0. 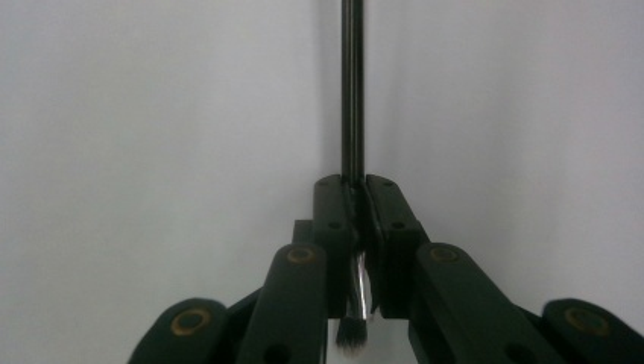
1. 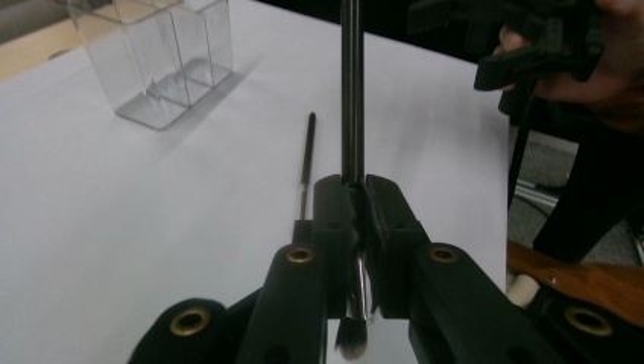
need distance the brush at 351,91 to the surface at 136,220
Close to 22 cm.
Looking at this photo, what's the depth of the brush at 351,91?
It's 9 cm away.
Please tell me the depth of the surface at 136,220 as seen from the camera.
Estimated at 24 cm.
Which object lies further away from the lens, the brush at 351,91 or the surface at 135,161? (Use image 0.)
The surface at 135,161, it's more distant.
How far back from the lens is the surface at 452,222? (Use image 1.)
It's roughly 28 cm from the lens.
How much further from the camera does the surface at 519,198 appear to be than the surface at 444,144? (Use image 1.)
Approximately 98 cm.
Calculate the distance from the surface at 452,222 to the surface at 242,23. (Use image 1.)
I get 39 cm.
